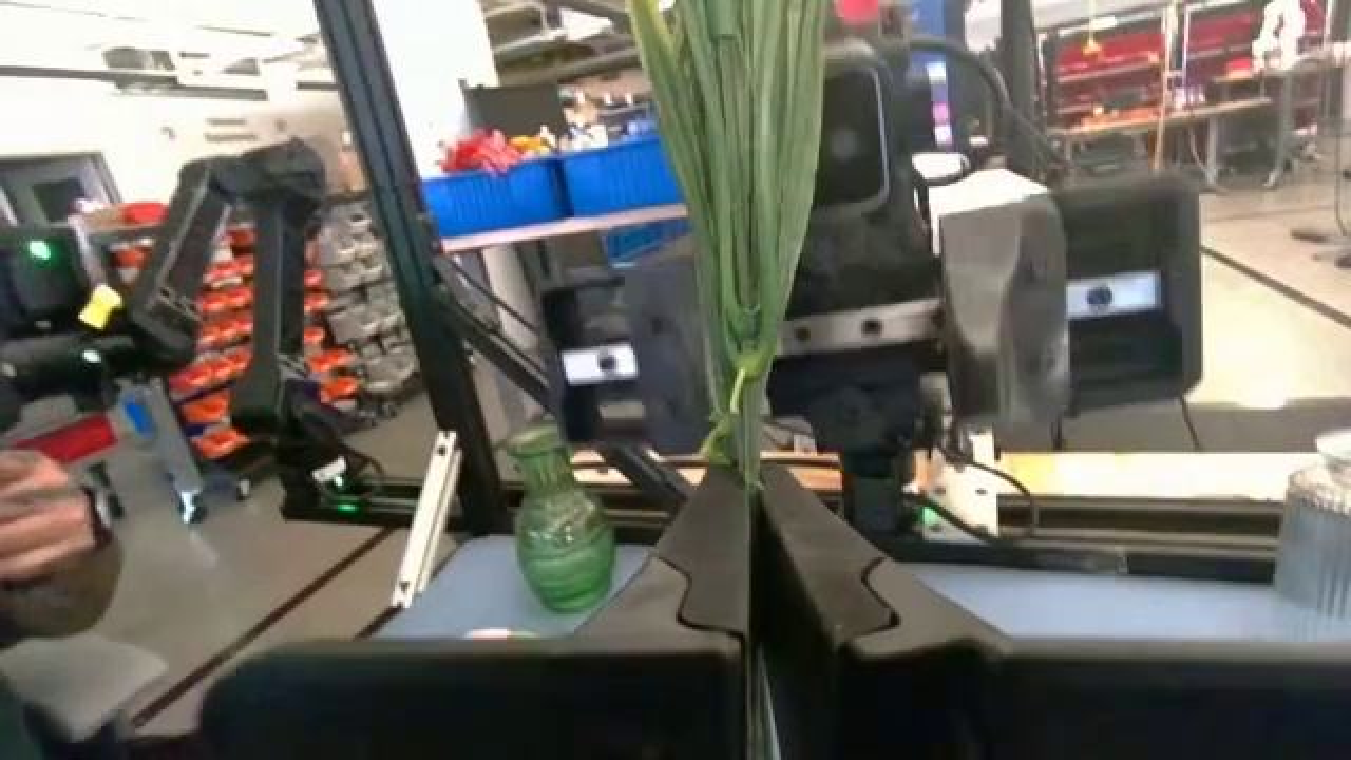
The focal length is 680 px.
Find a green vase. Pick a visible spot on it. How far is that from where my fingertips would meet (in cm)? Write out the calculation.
Where the fingertips would meet: at (750, 499), depth ≈ 10.9 cm
Green vase: at (564, 535), depth ≈ 49.2 cm
Ahead = object depth - fingertip depth = 49.2 - 10.9 = 38.3 cm
Right of the fingertips ≈ -9.7 cm
Down from the fingertips ≈ 9.1 cm
Distance = sqrt(ahead^2 + right^2 + down^2) = sqrt(38.3^2 + (-9.7)^2 + 9.1^2) = 40.5 cm
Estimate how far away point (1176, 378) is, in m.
0.178
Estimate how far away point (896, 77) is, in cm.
19.1
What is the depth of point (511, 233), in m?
2.270
